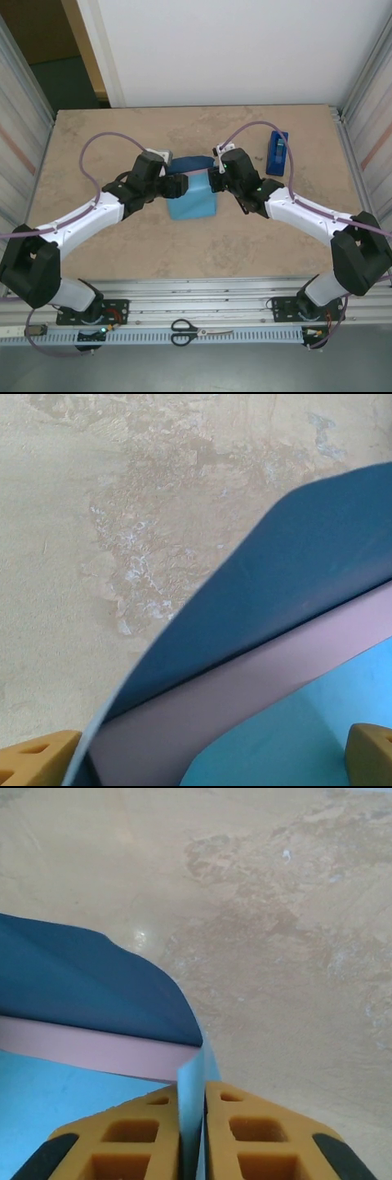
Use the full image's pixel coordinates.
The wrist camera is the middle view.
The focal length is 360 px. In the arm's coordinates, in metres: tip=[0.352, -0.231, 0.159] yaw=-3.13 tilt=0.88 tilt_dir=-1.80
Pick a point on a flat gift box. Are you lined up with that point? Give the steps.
Flat gift box: pixel (288, 660)
Going straight down, the gripper lands at: (213, 743)
Error right in the picture ≈ 0.020 m
Error up in the picture ≈ 0.022 m
Picture right, in the arm's axes = (cos(yaw), sin(yaw)) = (cos(-3.13), sin(-3.13)) = (-1.000, -0.012)
Picture up, in the arm's axes = (-sin(yaw), cos(yaw)) = (0.012, -1.000)
Move = error right * picture right + error up * picture up = 0.020 * (-1.000, -0.012) + 0.022 * (0.012, -1.000) = (-0.020, -0.022) m
New position = tip + move = (0.352, -0.231) + (-0.020, -0.022) = (0.332, -0.253) m
Length of the move = sqrt((-0.020)^2 + (-0.022)^2) = 0.030 m
Lined up (within 0.02 m)? 0.030 >= 0.02, so no
